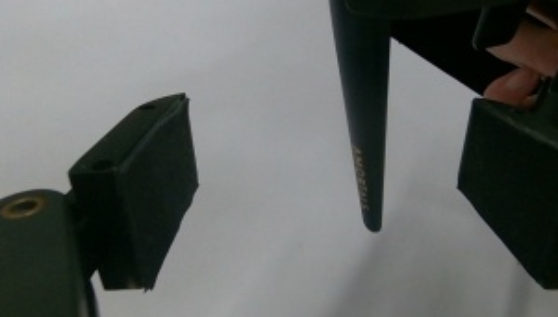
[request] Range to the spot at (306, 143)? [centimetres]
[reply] 28.7 centimetres
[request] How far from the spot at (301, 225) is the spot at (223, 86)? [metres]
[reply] 0.124 metres
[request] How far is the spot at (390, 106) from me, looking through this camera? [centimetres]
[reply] 35.5 centimetres
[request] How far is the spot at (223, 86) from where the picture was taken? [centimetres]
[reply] 30.0 centimetres
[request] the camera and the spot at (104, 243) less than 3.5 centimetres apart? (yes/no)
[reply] No
